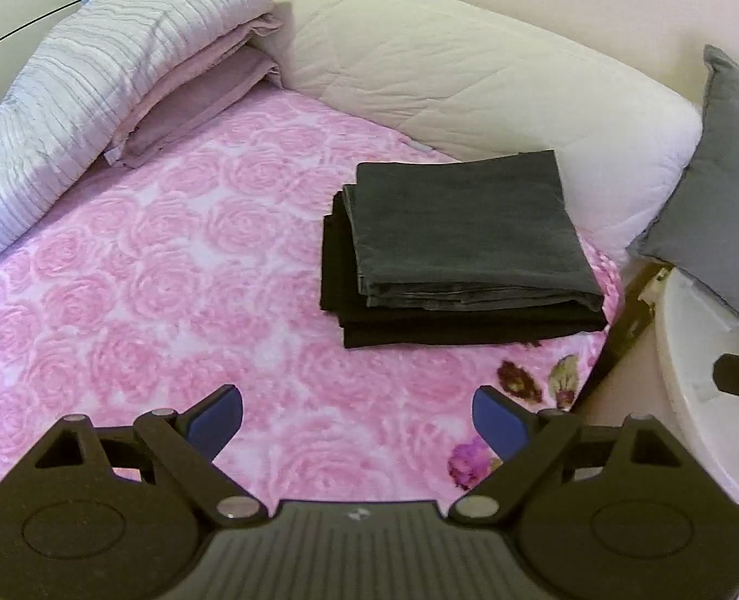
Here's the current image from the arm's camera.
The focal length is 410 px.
From the camera, how far is the surface at (346, 324)? 453 mm
Is the distance from the camera to the surface at (213, 156) smaller than the distance from the camera to the surface at (596, 56)? Yes or no? No
What is the depth value of the surface at (417, 474)? 384 mm
i need the depth for the surface at (623, 77) 486 mm
Tell me how far into the scene the surface at (285, 287) sits, measured from the camera. 523 mm
